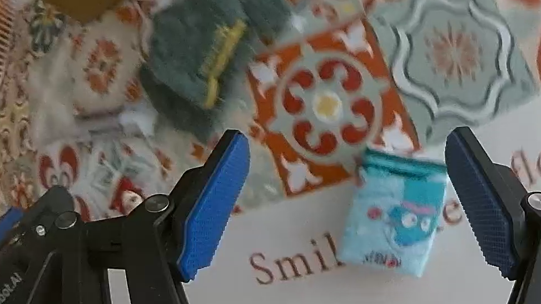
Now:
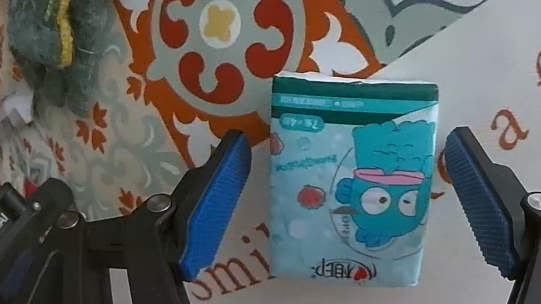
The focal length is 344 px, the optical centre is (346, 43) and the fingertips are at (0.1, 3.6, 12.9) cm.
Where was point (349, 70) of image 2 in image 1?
[402, 148]
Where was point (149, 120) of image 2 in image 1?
[262, 155]
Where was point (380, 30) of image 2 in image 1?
[423, 128]
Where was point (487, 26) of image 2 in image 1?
[486, 135]
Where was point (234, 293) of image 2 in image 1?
[292, 279]
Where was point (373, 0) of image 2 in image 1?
[423, 110]
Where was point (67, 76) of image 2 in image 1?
[205, 114]
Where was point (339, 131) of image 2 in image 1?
[397, 179]
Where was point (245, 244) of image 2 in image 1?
[311, 245]
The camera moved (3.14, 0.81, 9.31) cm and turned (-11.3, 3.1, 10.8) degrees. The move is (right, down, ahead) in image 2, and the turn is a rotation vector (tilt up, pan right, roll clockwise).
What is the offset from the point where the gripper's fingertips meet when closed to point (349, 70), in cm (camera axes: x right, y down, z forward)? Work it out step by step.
Match in image 1: (402, 148)
Lens distortion: too large to triangulate
Depth by eye ≈ 12.9 cm
Right of the camera = (x - centre x) · depth / focal length = (349 - 346) · 12.9 / 344 = 0.1 cm
Down from the camera = (y - centre y) · depth / focal length = (70 - 43) · 12.9 / 344 = 1.0 cm
From the fingertips = (right, down, depth) - fingertips = (0.1, 1.0, 12.9) - (0.1, 3.6, 12.9) = (0.0, -2.6, 0.0) cm
If I closed now, would that point be between the fingertips? no
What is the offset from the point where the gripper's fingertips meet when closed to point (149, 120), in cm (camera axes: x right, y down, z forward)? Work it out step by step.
Match in image 1: (262, 155)
Lens distortion: too large to triangulate
Depth by eye ≈ 13.4 cm
Right of the camera ≈ -8.9 cm
Down from the camera ≈ 3.5 cm
From the fingertips = (right, down, depth) - fingertips = (-8.9, 3.5, 13.4) - (0.1, 3.6, 12.9) = (-9.0, -0.1, 0.5) cm
If I closed now, would that point be between the fingertips? no
